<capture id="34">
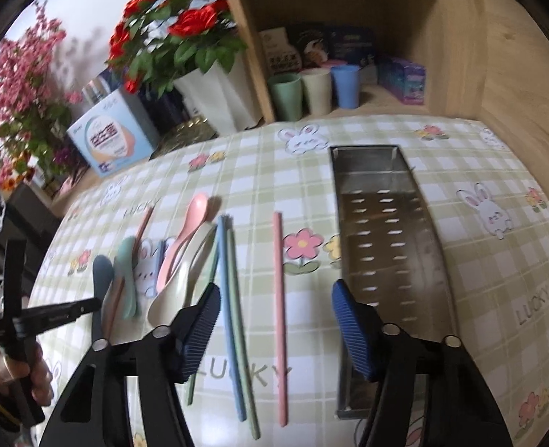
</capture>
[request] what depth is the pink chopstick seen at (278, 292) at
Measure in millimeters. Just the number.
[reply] 208
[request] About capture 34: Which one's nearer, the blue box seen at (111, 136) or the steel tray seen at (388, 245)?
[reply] steel tray
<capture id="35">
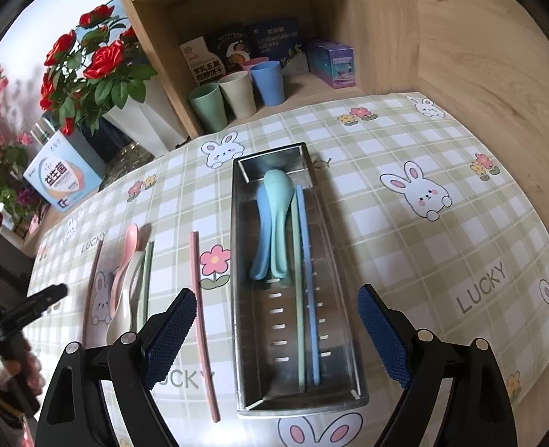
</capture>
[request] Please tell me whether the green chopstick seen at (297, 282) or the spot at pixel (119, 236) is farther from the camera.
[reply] spot at pixel (119, 236)
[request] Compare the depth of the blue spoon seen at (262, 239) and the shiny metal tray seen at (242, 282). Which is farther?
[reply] blue spoon
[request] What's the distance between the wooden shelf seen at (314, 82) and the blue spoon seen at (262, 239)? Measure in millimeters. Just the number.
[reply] 535
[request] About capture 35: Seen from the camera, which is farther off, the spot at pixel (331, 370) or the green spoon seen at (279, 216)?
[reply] green spoon seen at (279, 216)
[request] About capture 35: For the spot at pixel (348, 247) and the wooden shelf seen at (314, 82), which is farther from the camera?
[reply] wooden shelf seen at (314, 82)
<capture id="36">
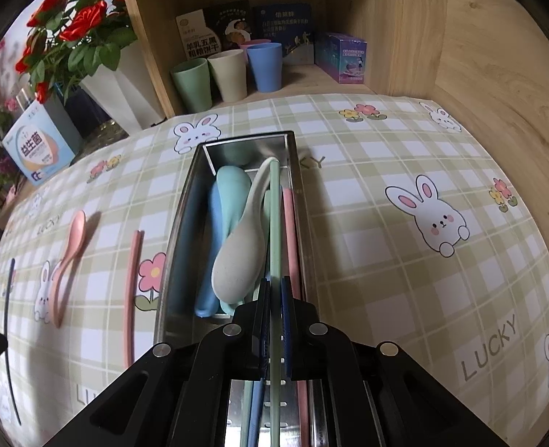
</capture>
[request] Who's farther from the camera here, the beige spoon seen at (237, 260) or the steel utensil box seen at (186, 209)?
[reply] steel utensil box
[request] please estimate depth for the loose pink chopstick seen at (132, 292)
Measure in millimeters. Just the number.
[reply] 166
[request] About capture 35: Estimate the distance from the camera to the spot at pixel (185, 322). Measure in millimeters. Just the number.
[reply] 93
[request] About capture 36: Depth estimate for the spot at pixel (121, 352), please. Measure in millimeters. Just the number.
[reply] 134
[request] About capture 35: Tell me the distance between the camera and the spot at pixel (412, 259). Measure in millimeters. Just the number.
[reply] 200
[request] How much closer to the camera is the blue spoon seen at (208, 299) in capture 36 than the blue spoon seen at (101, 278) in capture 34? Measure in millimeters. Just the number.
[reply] 94
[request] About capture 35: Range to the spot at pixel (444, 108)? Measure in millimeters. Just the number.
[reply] 341
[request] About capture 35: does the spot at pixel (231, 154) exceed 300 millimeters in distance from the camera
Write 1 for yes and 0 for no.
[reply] 1
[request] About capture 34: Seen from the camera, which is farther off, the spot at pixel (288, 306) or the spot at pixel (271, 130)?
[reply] spot at pixel (271, 130)
